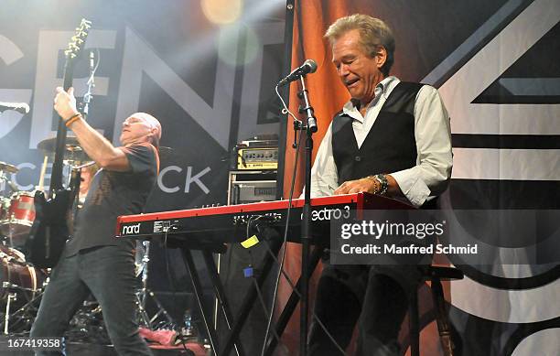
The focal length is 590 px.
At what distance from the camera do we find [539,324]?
10.7 feet

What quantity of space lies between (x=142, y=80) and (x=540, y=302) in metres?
3.43

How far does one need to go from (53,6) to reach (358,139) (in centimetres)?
350

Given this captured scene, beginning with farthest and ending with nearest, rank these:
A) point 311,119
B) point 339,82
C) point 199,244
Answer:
point 339,82 → point 199,244 → point 311,119

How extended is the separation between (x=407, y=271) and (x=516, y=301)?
1.51 metres

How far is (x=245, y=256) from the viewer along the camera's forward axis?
385cm

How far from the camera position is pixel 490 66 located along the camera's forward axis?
354cm

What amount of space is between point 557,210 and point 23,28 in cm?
423

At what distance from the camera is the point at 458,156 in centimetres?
353

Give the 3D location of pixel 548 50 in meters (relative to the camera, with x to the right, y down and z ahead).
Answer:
(1.58, -0.75, 3.50)

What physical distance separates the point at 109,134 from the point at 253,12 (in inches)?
61.1

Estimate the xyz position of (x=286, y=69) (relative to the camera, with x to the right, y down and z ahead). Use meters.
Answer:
(0.05, -0.72, 3.91)

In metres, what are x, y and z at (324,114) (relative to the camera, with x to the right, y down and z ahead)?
(0.28, -0.40, 3.78)

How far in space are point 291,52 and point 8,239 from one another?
2710mm

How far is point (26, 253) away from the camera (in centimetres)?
361

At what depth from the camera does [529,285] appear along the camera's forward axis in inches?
130

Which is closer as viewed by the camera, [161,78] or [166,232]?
[166,232]

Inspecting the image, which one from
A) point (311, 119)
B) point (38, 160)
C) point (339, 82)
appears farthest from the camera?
point (38, 160)

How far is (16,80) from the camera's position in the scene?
482cm

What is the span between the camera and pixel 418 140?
229 centimetres

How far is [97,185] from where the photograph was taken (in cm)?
345

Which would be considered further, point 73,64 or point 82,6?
point 82,6

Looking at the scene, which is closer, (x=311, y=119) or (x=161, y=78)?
(x=311, y=119)
